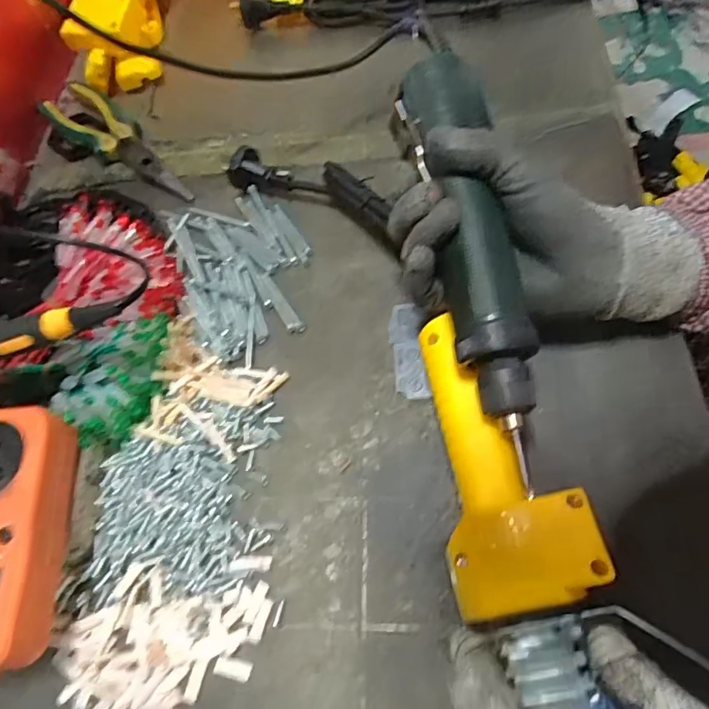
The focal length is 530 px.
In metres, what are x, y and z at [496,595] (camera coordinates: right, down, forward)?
(0.063, 0.108, 0.237)

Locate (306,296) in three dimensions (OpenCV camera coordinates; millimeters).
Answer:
(-35, -41, 380)

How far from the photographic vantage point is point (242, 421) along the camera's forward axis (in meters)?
0.340

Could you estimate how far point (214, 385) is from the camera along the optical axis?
34.5 cm

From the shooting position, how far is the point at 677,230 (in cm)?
29.2

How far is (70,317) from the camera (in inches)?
11.14

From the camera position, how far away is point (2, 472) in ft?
0.929

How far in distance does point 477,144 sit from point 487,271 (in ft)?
0.221

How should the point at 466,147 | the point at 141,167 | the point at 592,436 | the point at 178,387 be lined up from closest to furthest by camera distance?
the point at 466,147 → the point at 592,436 → the point at 178,387 → the point at 141,167

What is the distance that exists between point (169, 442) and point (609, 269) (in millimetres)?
277

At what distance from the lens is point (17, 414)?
293 mm

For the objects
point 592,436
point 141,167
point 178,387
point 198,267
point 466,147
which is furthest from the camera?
point 141,167

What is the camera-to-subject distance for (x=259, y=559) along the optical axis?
0.995 feet

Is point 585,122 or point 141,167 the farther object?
point 141,167

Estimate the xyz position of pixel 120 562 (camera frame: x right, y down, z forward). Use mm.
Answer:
(-137, 122, 311)

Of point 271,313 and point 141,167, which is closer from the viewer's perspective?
point 271,313

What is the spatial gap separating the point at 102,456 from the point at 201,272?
14.8cm

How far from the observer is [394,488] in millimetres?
316

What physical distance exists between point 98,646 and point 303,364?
19.9 cm

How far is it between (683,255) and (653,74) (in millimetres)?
1390

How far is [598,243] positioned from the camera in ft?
0.917

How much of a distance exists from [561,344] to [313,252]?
0.183 m
